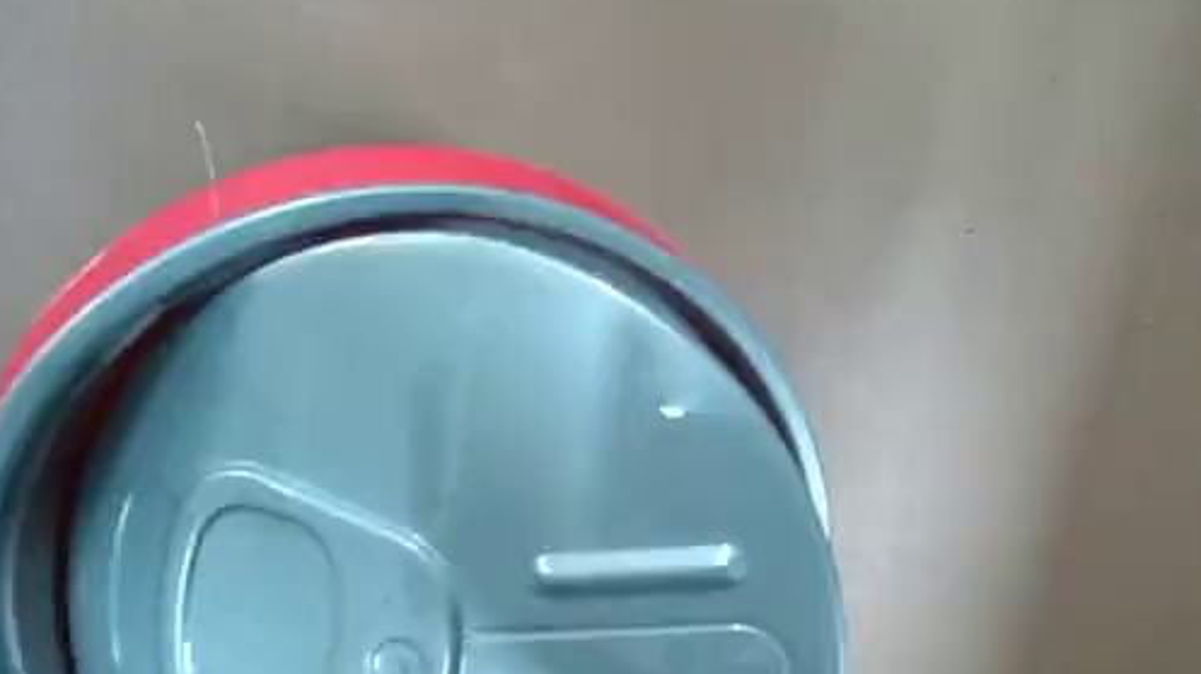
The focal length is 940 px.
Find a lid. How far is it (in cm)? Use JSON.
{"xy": [433, 508], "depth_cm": 15.7}
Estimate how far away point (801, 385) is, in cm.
43.6
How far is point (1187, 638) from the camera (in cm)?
58.8
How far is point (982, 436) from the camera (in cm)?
48.5
